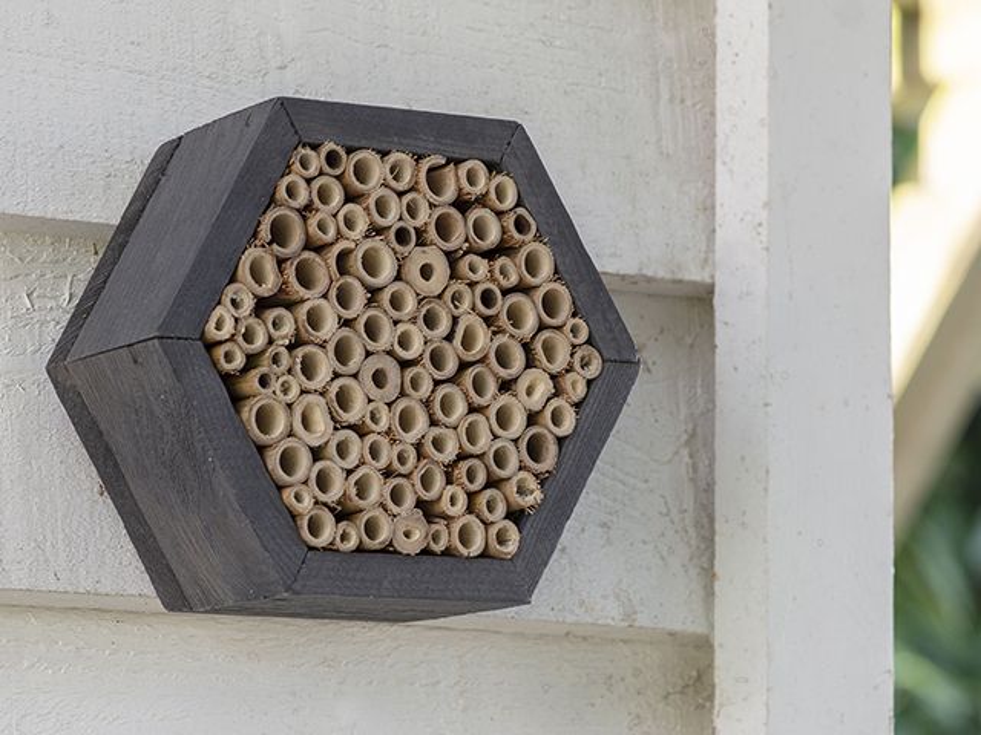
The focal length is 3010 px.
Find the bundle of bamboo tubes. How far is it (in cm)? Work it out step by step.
Pixel: (402, 351)
Edge pixels: (341, 146), (454, 553)
Size in the image = sqrt((454 - 341)^2 + (553 - 146)^2) = 422 px
Real size ≈ 15.0 cm
Depth = focal length * real size / size in the image = 3010 * 15.0 / 422 = 107.0 cm
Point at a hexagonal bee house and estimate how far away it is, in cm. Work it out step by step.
Pixel: (344, 365)
Edge pixels: (54, 378), (633, 346)
Size in the image = sqrt((633 - 54)^2 + (378 - 346)^2) = 580 px
Real size ≈ 20.5 cm
Depth = focal length * real size / size in the image = 3010 * 20.5 / 580 = 106.4 cm
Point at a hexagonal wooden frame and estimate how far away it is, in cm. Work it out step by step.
Pixel: (195, 415)
Edge pixels: (190, 135), (374, 617)
Size in the image = sqrt((374 - 190)^2 + (617 - 135)^2) = 516 px
Real size ≈ 18.1 cm
Depth = focal length * real size / size in the image = 3010 * 18.1 / 516 = 105.6 cm
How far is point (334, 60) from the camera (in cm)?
117.3
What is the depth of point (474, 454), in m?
1.073
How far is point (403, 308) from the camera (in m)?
1.064
